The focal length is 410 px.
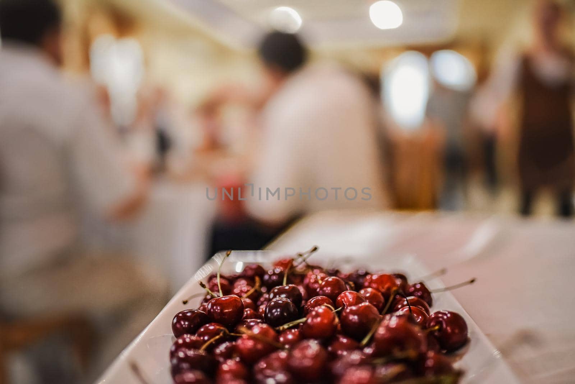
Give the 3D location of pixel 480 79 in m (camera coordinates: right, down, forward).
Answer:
(3.00, -1.75, 6.32)

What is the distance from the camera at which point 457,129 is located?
4762 mm

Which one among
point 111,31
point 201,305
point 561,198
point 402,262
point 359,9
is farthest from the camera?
point 359,9

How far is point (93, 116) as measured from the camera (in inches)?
50.4

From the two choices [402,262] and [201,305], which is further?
[402,262]

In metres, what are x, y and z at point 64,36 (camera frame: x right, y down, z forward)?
(-0.77, -0.54, 1.41)

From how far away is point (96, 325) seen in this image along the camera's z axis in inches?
47.8

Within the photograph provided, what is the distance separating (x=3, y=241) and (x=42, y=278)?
5.9 inches

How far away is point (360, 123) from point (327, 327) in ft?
3.66

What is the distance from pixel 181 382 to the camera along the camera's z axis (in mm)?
272

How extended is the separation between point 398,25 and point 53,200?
5.45 meters

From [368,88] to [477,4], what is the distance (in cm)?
367

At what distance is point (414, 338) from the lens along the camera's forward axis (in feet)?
0.92

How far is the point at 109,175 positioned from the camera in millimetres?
1302

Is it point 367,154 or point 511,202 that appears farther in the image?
point 511,202

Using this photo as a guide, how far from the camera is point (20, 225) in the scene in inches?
46.1

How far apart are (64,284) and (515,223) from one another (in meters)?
1.26

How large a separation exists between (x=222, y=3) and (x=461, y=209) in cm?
338

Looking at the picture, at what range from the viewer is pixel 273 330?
1.08 feet

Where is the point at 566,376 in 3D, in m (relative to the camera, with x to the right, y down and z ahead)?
(0.26, 0.17, 0.38)

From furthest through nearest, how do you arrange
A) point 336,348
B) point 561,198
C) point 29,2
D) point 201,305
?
point 561,198, point 29,2, point 201,305, point 336,348

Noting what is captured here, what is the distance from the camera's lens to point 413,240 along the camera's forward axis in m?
0.97
